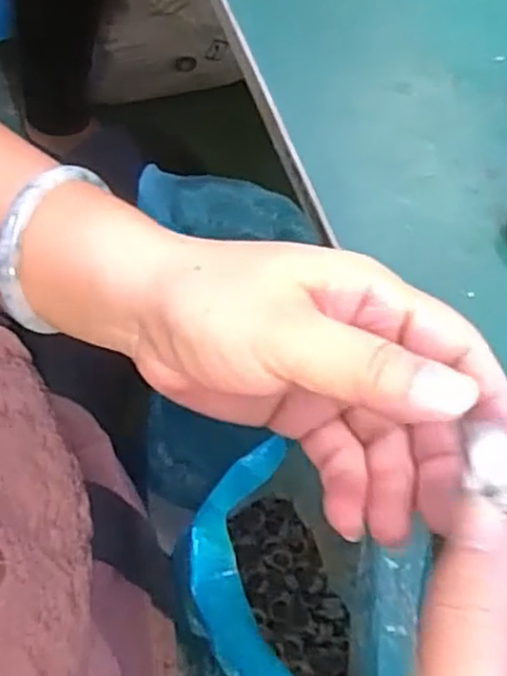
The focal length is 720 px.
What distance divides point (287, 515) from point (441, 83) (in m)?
0.645

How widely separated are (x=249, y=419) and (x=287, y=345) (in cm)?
6.1

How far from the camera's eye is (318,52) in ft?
1.074

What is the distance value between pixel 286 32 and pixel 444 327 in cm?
17.6

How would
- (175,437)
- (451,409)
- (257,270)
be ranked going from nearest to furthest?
(451,409), (257,270), (175,437)

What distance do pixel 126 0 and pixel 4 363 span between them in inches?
29.05

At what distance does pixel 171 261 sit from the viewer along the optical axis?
0.755 ft

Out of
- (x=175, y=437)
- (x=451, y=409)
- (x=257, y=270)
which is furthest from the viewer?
(x=175, y=437)

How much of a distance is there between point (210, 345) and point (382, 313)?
0.056 m

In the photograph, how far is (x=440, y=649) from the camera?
185 millimetres

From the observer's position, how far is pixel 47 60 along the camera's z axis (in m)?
0.962

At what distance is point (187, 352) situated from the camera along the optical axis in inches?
8.95

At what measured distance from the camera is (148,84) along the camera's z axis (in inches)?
40.13

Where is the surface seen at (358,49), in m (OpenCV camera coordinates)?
(0.048, -0.136, 0.327)

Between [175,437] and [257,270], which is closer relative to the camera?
[257,270]

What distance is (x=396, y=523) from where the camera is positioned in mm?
237

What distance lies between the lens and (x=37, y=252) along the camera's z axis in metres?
0.254

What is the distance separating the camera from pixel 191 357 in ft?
0.745

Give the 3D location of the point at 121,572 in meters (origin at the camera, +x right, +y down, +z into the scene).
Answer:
(-0.064, 0.106, 0.349)

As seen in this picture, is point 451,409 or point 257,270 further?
point 257,270

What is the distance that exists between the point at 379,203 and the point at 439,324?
0.090 meters

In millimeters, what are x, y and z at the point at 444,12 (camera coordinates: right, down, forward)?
(90, -156, 334)
